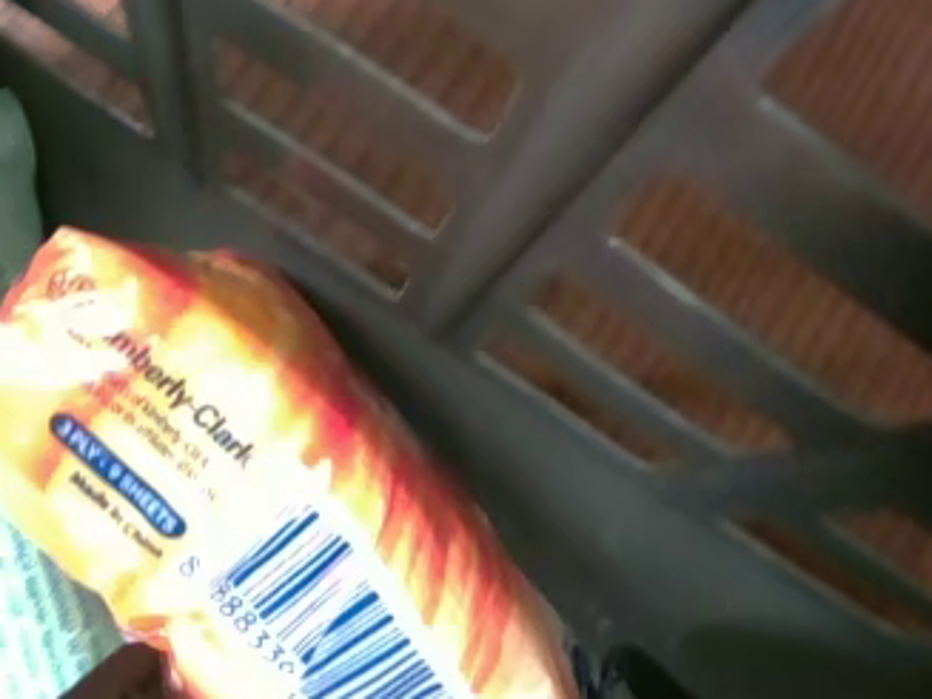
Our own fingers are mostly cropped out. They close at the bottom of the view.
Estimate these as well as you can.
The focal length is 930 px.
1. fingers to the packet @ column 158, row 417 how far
39 mm
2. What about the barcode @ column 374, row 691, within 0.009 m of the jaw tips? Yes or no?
no
